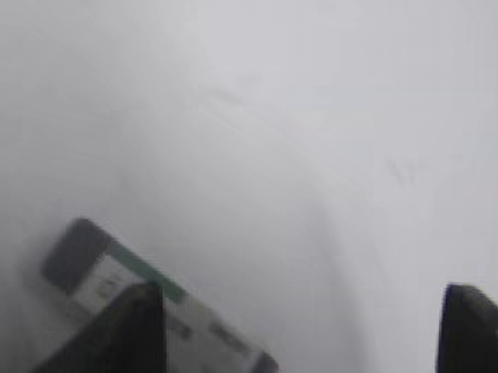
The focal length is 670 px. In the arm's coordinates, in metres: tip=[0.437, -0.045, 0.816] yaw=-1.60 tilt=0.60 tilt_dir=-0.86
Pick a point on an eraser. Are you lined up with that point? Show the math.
Eraser: at (207, 336)
Spot straight below the gripper: (215, 306)
Gap right in the picture ≈ -0.003 m
Gap up in the picture ≈ -0.006 m
Picture right, in the arm's axes = (cos(yaw), sin(yaw)) = (cos(-1.60), sin(-1.60)) = (-0.029, -1.000)
Picture up, in the arm's axes = (-sin(yaw), cos(yaw)) = (1.000, -0.029)
Move = gap right * picture right + gap up * picture up = -0.003 * (-0.029, -1.000) + (-0.006) * (1.000, -0.029) = (-0.006, 0.003) m
New position = tip + move = (0.437, -0.045) + (-0.006, 0.003) = (0.431, -0.042) m
Distance to move = sqrt((-0.006)^2 + 0.003^2) = 0.007 m
Lined up (within 0.02 m)? 0.007 < 0.02, so yes
